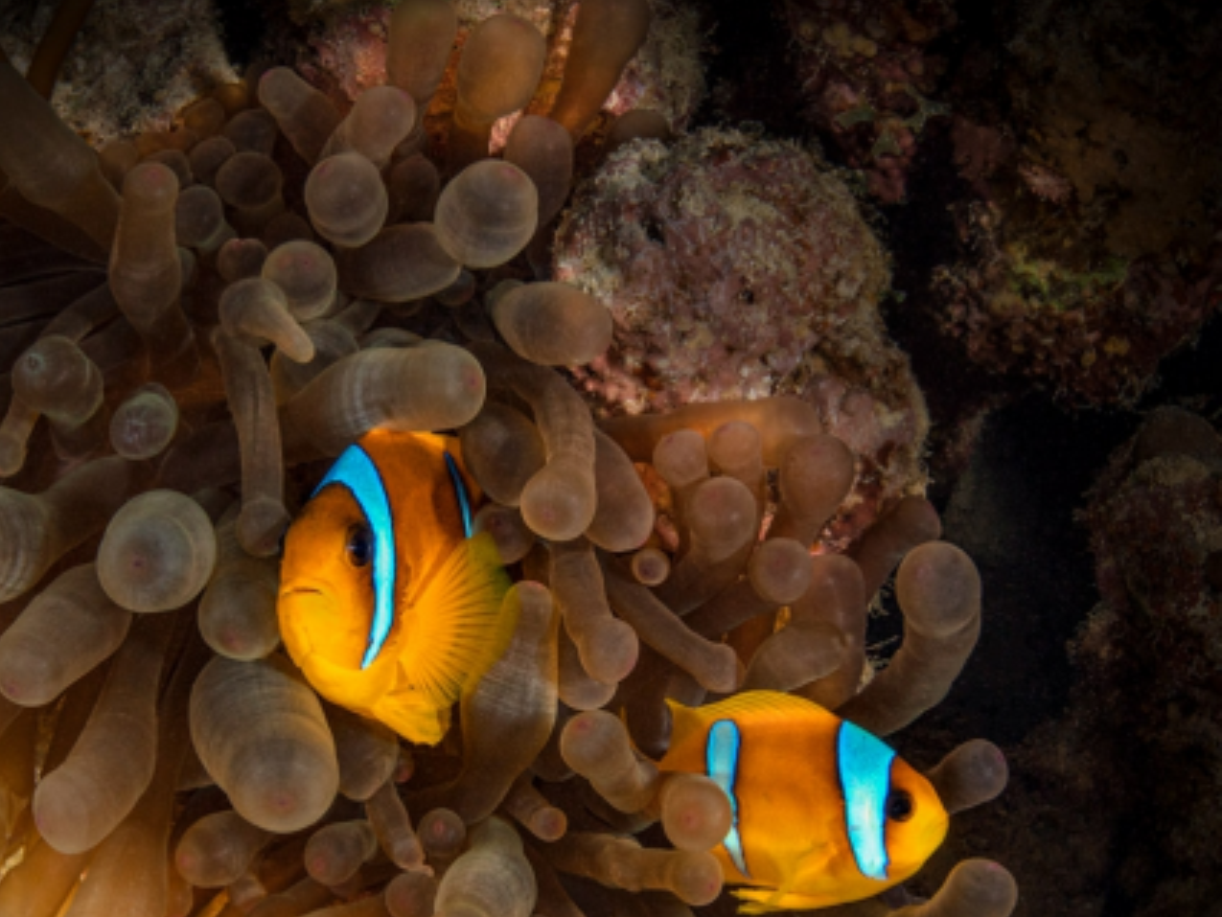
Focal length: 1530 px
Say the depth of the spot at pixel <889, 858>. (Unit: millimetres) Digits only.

283

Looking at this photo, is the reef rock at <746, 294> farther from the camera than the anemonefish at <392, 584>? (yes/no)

yes

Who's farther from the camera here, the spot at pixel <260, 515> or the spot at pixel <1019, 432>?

spot at pixel <1019, 432>

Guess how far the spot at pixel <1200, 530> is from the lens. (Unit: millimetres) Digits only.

348

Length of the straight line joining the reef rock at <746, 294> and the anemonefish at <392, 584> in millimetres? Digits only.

112

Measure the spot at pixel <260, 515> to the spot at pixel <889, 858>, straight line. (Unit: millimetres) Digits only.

130

